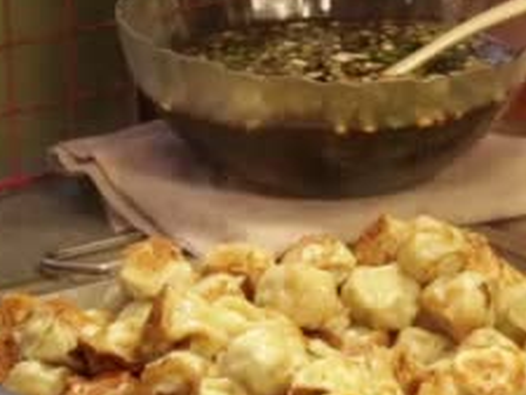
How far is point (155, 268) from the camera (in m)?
1.719
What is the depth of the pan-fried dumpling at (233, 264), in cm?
172.1
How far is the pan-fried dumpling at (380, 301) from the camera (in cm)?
167.0
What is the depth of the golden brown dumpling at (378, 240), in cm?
173.6
